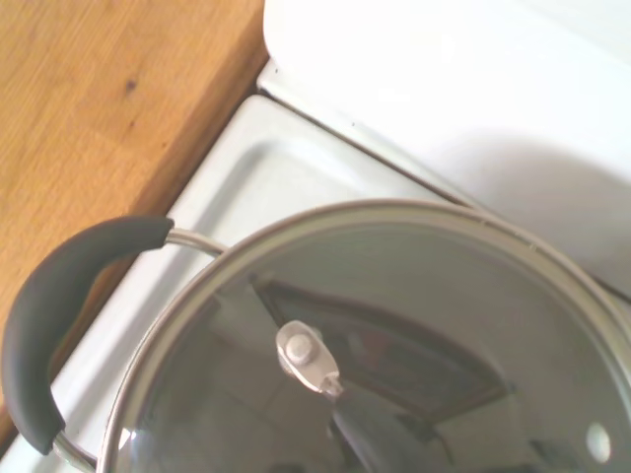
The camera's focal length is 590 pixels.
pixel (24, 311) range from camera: 165 mm
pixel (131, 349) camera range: 250 mm
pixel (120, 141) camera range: 261 mm
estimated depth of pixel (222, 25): 272 mm
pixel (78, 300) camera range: 173 mm
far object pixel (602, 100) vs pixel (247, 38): Pixel (247, 38)
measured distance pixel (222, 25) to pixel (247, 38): 13 mm
